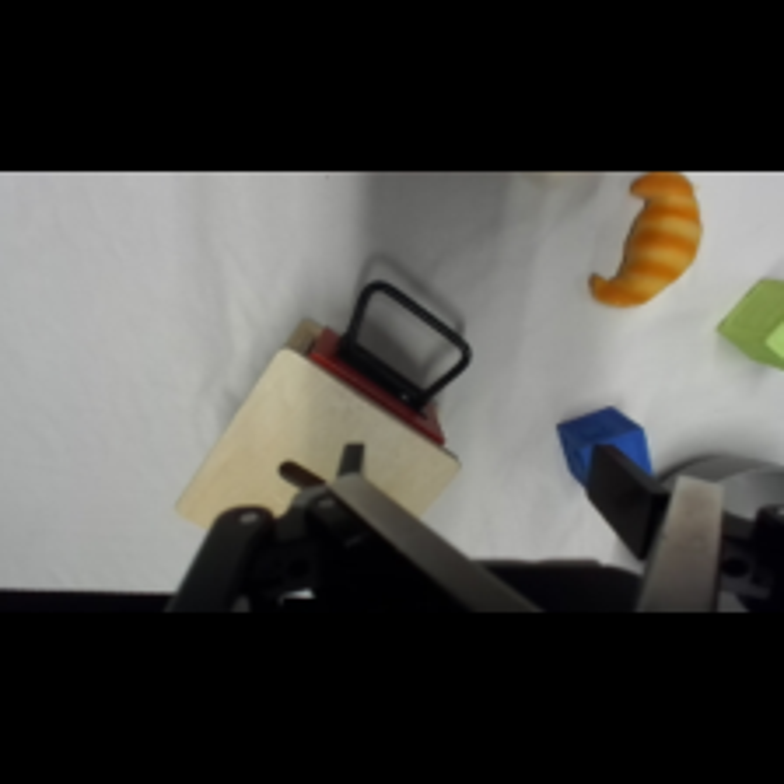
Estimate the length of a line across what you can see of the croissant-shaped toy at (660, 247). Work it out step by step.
True size ≈ 5.2 cm
Endpoints: (631, 234), (692, 261)
Size in pixels = √((692 − 631)² + (261 − 234)²) = 67 px
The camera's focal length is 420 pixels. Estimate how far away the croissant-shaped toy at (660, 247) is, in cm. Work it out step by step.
Distance from the camera = focal length × true size ÷ size in pixels = 420 × 5.2 ÷ 67 = 32.6 cm
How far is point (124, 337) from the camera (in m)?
0.38
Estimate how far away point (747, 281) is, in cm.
38.5
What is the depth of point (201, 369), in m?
0.39
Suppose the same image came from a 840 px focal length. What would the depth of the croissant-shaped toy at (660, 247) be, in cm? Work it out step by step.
Distance from the camera = focal length × true size ÷ size in pixels = 840 × 5.2 ÷ 67 = 65.2 cm
